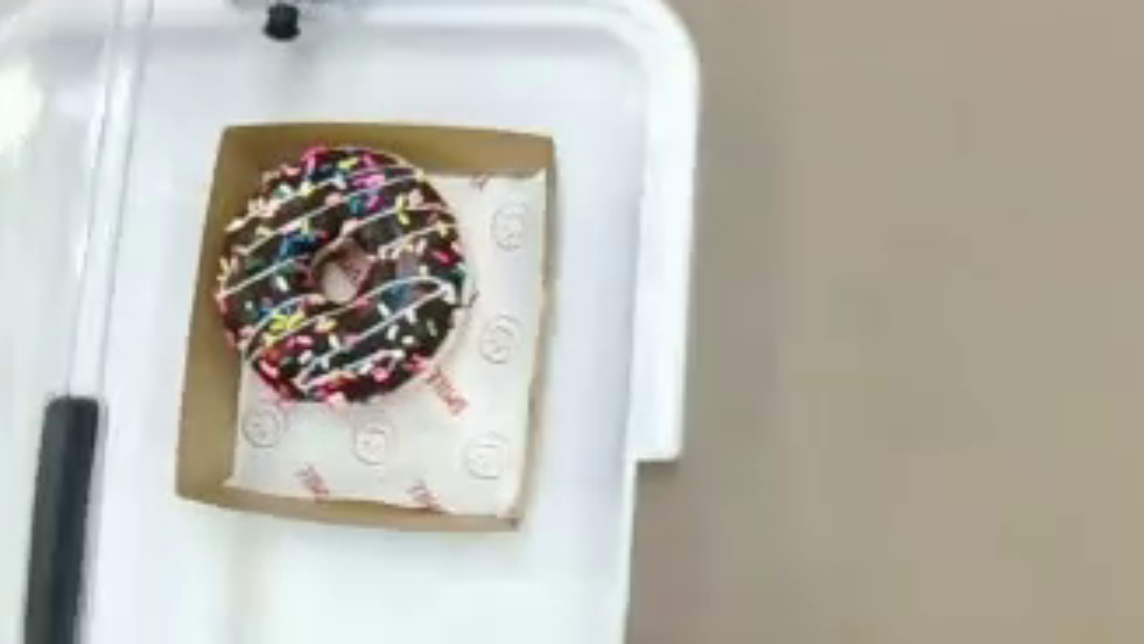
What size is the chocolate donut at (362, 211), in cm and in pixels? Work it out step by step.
Physical span ~ 9.1 cm
Edge pixels: (342, 148), (342, 400)
Span in the image = 400 - 148 = 252 px
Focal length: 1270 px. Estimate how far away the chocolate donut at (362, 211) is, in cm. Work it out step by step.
Distance = focal length * physical span / span in the image = 1270 * 9.1 / 252 = 45.9 cm
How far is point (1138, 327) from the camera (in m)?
0.45
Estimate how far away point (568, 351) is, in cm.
46.2
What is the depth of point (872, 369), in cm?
46.0
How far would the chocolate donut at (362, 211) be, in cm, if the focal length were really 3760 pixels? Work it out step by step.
Distance = focal length * physical span / span in the image = 3760 * 9.1 / 252 = 135.8 cm
